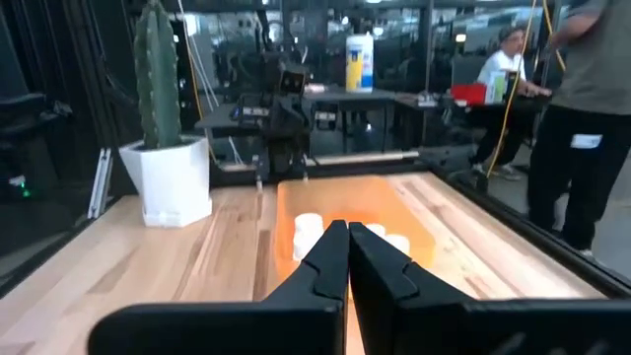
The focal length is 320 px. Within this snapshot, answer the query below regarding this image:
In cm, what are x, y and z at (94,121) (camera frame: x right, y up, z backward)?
(-45.8, 11.6, -64.4)

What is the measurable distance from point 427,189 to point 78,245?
65.9 cm

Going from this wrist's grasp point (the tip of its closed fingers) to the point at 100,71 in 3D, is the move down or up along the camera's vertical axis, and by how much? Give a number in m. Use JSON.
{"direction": "up", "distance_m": 0.229}

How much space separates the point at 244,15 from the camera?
2.747 m

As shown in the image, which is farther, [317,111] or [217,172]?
[217,172]

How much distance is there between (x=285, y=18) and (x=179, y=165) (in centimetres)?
257.5

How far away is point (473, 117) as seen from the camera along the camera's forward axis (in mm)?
2738

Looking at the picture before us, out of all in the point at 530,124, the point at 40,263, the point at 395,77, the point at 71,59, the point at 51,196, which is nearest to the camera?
the point at 40,263

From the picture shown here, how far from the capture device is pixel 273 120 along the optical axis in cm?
54.7

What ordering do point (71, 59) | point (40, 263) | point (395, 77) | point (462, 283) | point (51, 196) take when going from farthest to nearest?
point (395, 77) > point (51, 196) > point (71, 59) > point (40, 263) > point (462, 283)

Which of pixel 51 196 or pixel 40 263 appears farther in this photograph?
pixel 51 196

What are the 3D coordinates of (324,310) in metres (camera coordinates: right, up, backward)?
(0.001, -0.014, -0.035)

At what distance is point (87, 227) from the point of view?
22.85 inches

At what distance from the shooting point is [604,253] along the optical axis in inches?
69.36

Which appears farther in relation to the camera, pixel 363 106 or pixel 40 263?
pixel 363 106

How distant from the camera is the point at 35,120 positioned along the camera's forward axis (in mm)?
874

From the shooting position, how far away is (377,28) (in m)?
3.098

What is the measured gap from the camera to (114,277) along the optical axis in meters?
0.435

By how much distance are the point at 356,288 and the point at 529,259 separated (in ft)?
1.487

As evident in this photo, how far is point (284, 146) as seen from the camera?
2.414 ft

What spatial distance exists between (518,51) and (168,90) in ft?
9.425

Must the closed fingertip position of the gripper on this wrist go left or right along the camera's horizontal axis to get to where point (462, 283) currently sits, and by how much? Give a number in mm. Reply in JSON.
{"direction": "right", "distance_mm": 169}

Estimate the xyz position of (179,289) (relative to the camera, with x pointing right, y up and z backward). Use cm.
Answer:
(-17.9, -14.2, -40.8)

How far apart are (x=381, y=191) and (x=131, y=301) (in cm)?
40.4

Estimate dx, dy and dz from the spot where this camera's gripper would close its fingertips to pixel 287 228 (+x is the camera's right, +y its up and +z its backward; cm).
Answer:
(-6.5, -6.6, -43.6)

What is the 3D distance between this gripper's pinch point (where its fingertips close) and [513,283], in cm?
38.1

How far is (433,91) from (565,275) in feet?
10.298
